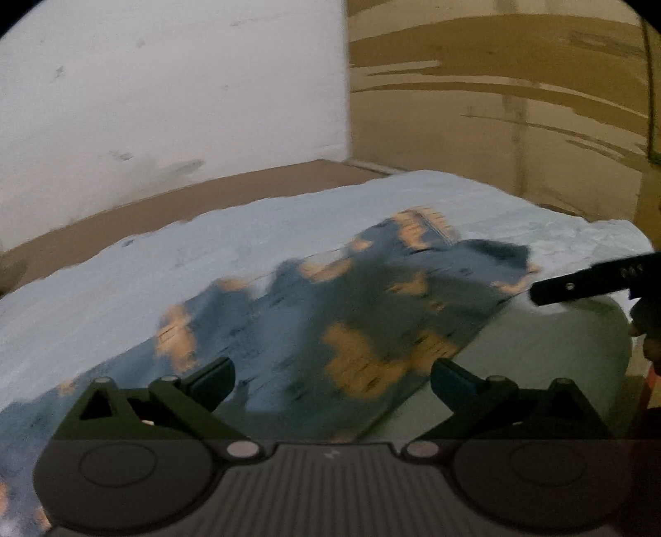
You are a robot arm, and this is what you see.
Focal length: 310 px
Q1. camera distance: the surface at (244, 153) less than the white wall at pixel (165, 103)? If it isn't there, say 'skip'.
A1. no

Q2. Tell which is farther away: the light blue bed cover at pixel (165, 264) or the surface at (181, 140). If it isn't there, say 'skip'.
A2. the surface at (181, 140)

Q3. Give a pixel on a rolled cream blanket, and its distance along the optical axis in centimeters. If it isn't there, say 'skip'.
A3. skip

